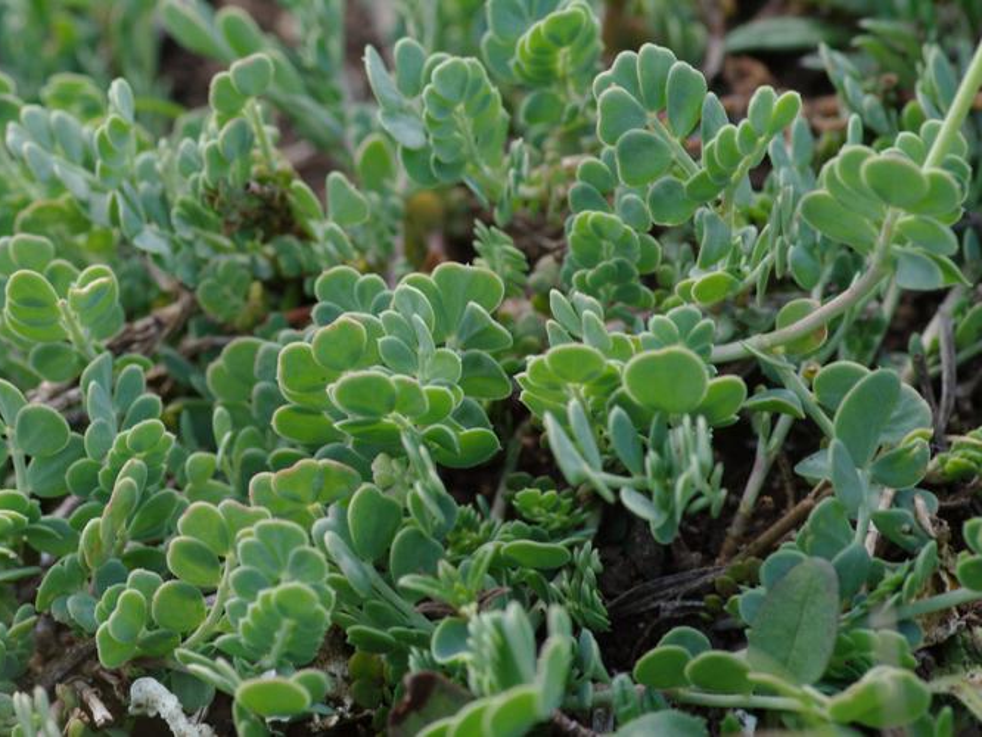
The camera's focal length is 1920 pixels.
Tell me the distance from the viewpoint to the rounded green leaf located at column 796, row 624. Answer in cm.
29.0 cm.
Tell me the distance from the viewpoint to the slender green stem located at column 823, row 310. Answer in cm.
30.5 cm.
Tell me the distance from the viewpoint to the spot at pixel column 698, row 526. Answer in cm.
34.3 cm.
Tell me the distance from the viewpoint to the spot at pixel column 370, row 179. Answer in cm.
38.4 cm.
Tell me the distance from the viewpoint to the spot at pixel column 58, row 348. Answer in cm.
35.1 cm.
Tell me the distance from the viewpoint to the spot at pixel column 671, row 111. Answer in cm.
31.8 cm.
